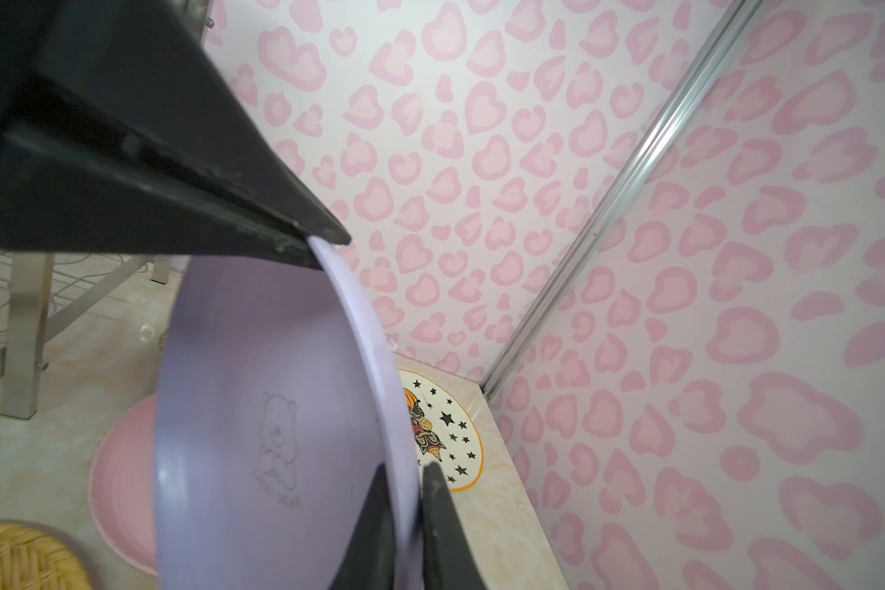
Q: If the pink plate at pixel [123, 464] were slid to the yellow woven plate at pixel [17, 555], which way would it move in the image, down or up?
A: Down
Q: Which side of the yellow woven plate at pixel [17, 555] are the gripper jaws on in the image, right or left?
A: Right
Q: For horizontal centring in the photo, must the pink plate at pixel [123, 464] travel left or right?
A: Right
